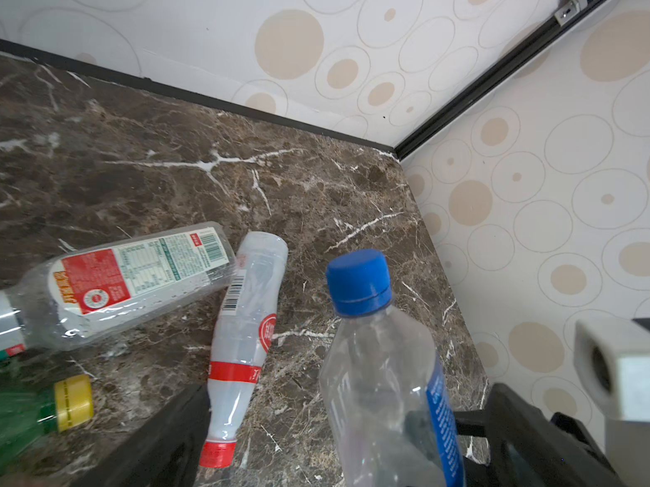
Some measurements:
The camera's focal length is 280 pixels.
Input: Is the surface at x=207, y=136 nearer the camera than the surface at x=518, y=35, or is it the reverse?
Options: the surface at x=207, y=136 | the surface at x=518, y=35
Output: the surface at x=207, y=136
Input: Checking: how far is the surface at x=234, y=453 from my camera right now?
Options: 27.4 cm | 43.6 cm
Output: 27.4 cm
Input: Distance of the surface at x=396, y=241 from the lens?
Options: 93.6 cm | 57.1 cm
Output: 57.1 cm
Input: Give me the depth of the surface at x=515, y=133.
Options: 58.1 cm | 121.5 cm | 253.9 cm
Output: 58.1 cm
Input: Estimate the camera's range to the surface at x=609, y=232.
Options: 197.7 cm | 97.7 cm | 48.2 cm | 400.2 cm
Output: 48.2 cm
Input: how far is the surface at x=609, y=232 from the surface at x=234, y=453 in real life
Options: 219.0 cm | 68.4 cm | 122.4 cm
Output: 68.4 cm
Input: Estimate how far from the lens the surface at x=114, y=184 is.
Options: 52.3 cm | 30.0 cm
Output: 30.0 cm
